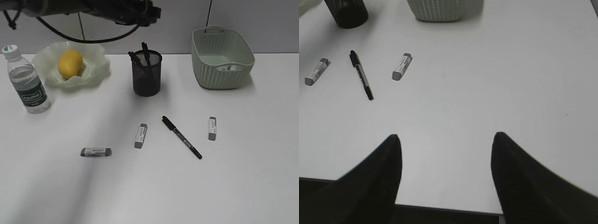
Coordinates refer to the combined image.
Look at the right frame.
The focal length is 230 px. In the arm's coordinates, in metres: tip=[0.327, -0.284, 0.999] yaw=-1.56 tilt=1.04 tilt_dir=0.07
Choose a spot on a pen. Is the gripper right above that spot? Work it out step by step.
Pen: pixel (361, 75)
Where the gripper would land: (462, 219)
Error right in the image ≈ -0.180 m
Error up in the image ≈ 0.252 m
Image right, in the arm's axes = (cos(yaw), sin(yaw)) = (cos(-1.56), sin(-1.56)) = (0.011, -1.000)
Image up, in the arm's axes = (-sin(yaw), cos(yaw)) = (1.000, 0.011)
Move = error right × image right + error up × image up = -0.180 × (0.011, -1.000) + 0.252 × (1.000, 0.011) = (0.250, 0.183) m
Goal = tip + move = (0.327, -0.284) + (0.250, 0.183) = (0.577, -0.101) m
Distance to move = √(0.250² + 0.183²) = 0.310 m
Lined up (within 0.02 m)? 0.310 ≥ 0.02, so no
